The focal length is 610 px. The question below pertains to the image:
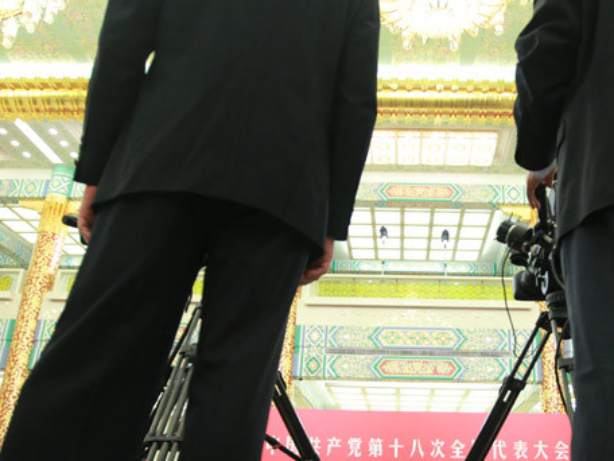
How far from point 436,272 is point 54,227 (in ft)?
22.3

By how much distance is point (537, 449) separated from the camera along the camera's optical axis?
755cm

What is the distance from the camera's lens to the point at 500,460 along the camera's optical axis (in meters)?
7.50

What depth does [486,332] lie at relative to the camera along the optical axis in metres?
9.14

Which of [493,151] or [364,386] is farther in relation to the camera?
[364,386]

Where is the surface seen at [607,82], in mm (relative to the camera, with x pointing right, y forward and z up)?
(438, 854, 216)

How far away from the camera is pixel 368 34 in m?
1.07

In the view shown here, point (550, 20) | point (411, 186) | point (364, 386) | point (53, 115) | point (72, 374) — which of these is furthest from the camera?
point (364, 386)

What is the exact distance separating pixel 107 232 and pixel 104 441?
0.26 m

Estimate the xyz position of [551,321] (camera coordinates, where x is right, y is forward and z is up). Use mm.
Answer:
(602, 1409, -221)

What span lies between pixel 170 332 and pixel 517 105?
649mm

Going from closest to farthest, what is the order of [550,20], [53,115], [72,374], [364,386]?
[72,374] → [550,20] → [53,115] → [364,386]

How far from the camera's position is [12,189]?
10540 mm

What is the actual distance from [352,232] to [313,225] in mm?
10450

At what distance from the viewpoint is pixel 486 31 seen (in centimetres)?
692

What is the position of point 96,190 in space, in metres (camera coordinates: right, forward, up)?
(-0.28, 0.91, 0.05)

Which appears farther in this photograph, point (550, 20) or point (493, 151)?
point (493, 151)

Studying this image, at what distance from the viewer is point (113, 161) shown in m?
0.90

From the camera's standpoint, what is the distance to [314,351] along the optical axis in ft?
31.0

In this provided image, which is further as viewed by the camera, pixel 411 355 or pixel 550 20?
pixel 411 355

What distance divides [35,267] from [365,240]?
5.43 meters

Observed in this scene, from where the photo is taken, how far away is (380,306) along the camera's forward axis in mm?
9786

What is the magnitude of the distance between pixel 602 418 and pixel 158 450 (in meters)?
1.01
